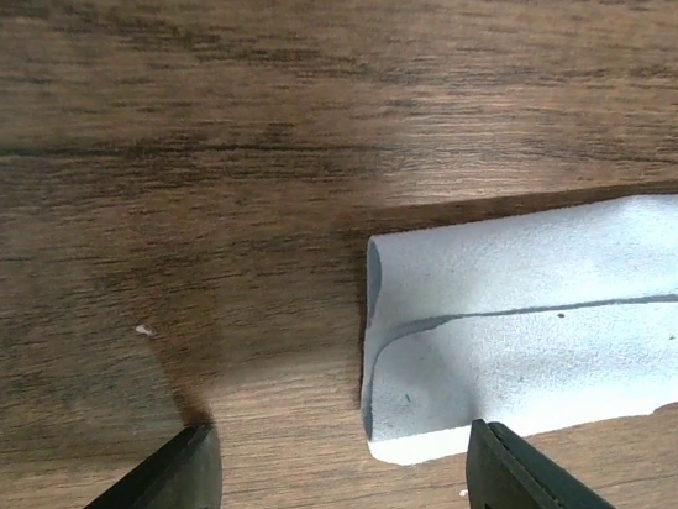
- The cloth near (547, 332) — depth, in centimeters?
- It's 9.6 cm away.
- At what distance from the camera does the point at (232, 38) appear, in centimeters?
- Roughly 6.2 cm from the viewpoint.
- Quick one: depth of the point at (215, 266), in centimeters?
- 7.7 cm, roughly.
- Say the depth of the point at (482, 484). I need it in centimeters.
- Around 8.5 cm.
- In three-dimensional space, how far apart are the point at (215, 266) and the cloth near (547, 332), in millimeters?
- Roughly 66 mm in a straight line.
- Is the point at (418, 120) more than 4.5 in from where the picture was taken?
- No
